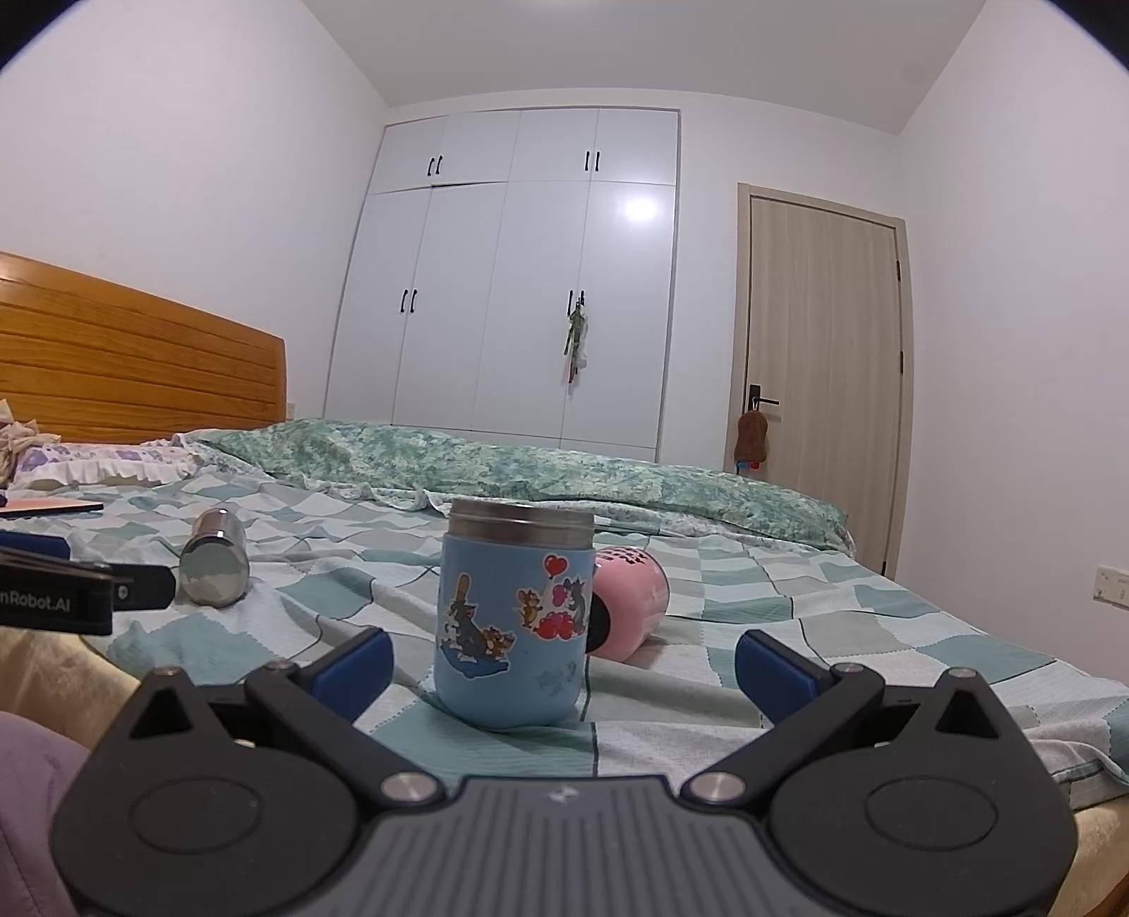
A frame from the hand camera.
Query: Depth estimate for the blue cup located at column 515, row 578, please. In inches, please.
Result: 9 inches
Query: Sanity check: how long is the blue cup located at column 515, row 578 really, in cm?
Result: 11 centimeters
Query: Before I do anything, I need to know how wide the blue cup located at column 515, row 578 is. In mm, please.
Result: 75 millimeters
